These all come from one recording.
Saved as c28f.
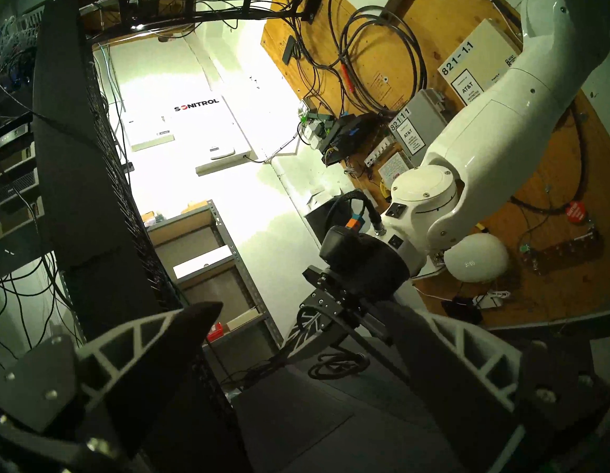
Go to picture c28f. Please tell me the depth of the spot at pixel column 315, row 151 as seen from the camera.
1.90m.

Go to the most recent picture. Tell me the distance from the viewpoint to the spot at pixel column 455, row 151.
0.27m.

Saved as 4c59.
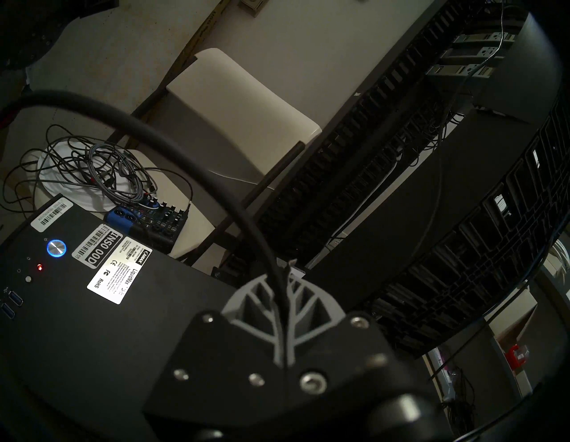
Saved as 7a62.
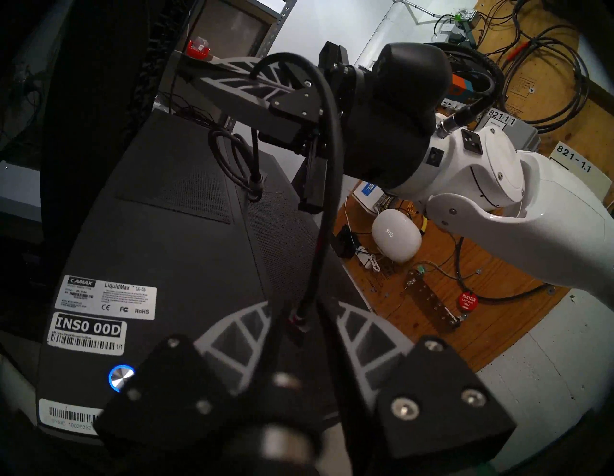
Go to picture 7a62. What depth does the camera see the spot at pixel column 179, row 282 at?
0.19m.

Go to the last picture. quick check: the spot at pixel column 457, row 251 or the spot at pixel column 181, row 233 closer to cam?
The spot at pixel column 181, row 233.

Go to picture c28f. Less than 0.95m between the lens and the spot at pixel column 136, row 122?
Nope.

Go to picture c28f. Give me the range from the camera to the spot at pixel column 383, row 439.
0.24m.

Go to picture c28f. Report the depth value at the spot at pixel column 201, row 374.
0.52m.

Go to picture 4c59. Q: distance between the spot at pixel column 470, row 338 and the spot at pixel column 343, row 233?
0.84m.

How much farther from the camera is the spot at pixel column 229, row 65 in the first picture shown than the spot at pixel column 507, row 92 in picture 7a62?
1.38m.

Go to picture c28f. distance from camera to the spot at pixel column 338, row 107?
1.50m.

